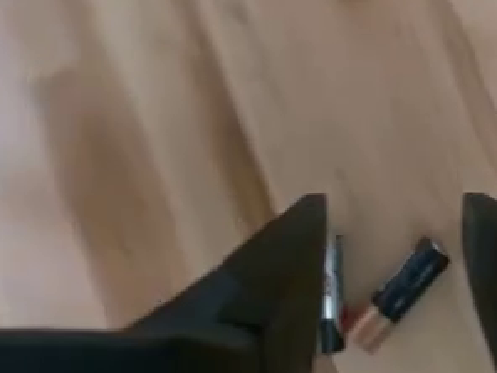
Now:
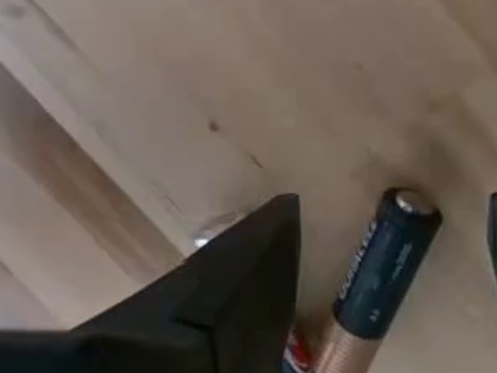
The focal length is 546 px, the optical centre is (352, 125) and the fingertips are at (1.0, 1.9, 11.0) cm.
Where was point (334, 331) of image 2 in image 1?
[369, 310]
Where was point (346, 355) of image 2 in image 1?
[372, 326]
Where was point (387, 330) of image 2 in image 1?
[401, 317]
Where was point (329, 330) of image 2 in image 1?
[366, 310]
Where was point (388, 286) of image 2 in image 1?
[412, 288]
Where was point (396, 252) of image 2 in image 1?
[422, 266]
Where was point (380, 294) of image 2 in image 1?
[405, 291]
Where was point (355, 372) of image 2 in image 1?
[375, 342]
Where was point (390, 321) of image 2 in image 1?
[404, 312]
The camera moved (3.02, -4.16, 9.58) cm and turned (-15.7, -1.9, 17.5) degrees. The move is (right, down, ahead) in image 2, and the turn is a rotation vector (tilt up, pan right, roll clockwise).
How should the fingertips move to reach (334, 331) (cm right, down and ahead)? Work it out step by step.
Same point in image 1: (369, 310)
Lens distortion: small
With the camera's turn undone = (369, 310) rotated by (15.7, 1.9, -17.5) degrees = (416, 141)
Disparity in y = 141 - 331 = -190 px
Pixels from centre = 141 - 125 = 16 px
Depth = (focal length × move down - pixels from centre × move ahead) / disparity = (546 × (-4.16) - 16 × 9.58) / (-190) = (-2271.36 - 153.28) / (-190) = -2424.64 / (-190) = 12.8 cm
Right of the camera = (x - centre x) × depth / focal length = (334 - 352) × 12.8 / 546 = -0.4 cm
Down from the camera = (y - centre y) × depth / focal length = (331 - 125) × 12.8 / 546 = 4.8 cm
Offset = (right, down, depth) - fingertips = (-0.4, 4.8, 12.8) - (1.0, 1.9, 11.0) = (-1.4, 2.9, 1.8) cm
Between the fingers? no
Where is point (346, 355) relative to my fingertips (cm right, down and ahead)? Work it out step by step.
Same point in image 1: (372, 326)
Lens distortion: small
With the camera's turn undone = (372, 326) rotated by (15.7, 1.9, -17.5) degrees = (423, 154)
Disparity in y = 154 - 355 = -201 px
Pixels from centre = 154 - 125 = 29 px
Depth = (focal length × move down - pixels from centre × move ahead) / disparity = (546 × (-4.16) - 29 × 9.58) / (-201) = (-2271.36 - 277.82) / (-201) = -2549.18 / (-201) = 12.7 cm
Right of the camera = (x - centre x) × depth / focal length = (346 - 352) × 12.7 / 546 = -0.1 cm
Down from the camera = (y - centre y) × depth / focal length = (355 - 125) × 12.7 / 546 = 5.3 cm
Offset = (right, down, depth) - fingertips = (-0.1, 5.3, 12.7) - (1.0, 1.9, 11.0) = (-1.1, 3.4, 1.7) cm
Between the fingers? no
